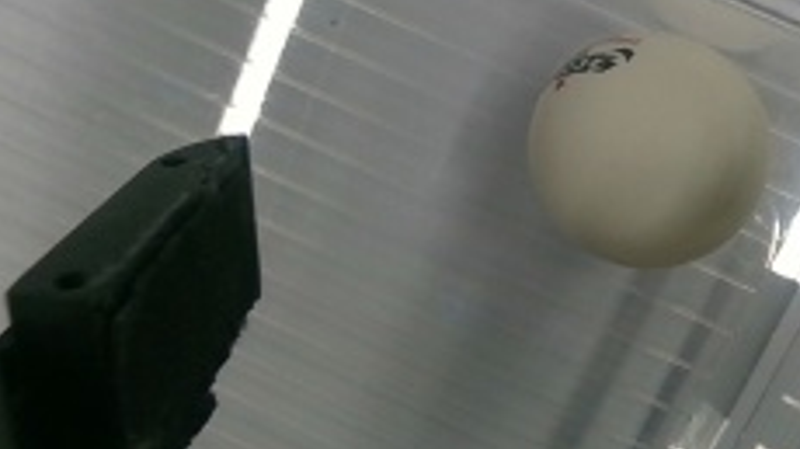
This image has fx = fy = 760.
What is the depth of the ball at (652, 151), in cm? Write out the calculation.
Physical span ≈ 3.8 cm
Opposite edges: (530, 151), (766, 151)
Apparent span = 766 - 530 = 236 px
Distance from the camera = focal length × physical span / apparent span = 760 × 3.8 / 236 = 12.2 cm
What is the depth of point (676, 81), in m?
0.116
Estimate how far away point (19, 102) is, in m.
0.173
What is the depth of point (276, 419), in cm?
17.7
